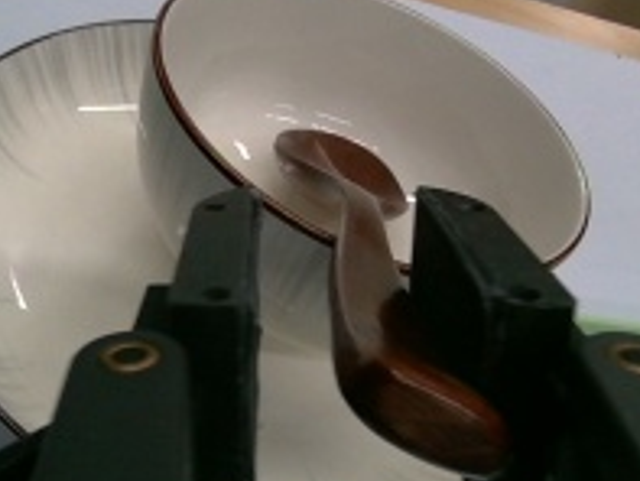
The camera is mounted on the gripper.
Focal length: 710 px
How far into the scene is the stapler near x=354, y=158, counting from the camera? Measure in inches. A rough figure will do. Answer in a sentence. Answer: I can't tell, because I don't see any stapler.
What is the distance between the camera and the ribbed white plate near x=11, y=251? Measure in inches. A rough figure will do. Tell me briefly. Answer: Approximately 7 in.
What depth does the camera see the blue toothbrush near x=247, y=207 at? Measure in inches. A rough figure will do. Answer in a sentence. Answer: I can't tell, because I don't see any blue toothbrush.
Find a white bowl. Give the pixel, then the depth in inches. Answer: x=423, y=92, 9 in
